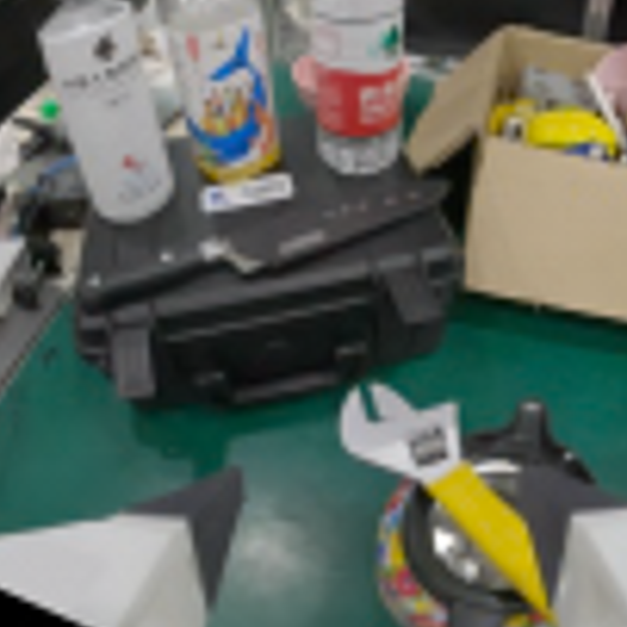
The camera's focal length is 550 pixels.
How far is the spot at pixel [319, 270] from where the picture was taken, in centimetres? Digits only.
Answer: 34.1
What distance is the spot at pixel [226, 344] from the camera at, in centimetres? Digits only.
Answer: 35.5
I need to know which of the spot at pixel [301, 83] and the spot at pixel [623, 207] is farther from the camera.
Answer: spot at pixel [301, 83]
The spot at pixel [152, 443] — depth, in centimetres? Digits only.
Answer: 40.4
